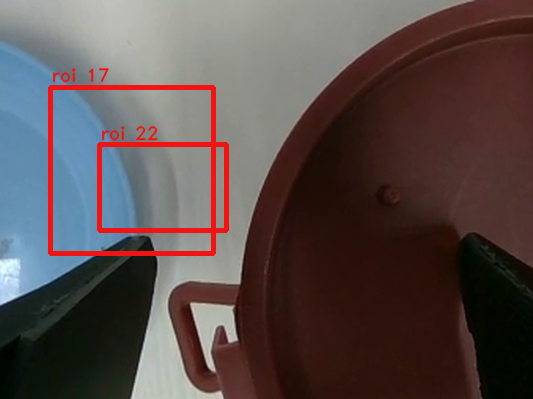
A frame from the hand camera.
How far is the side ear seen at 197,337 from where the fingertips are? 90 mm.
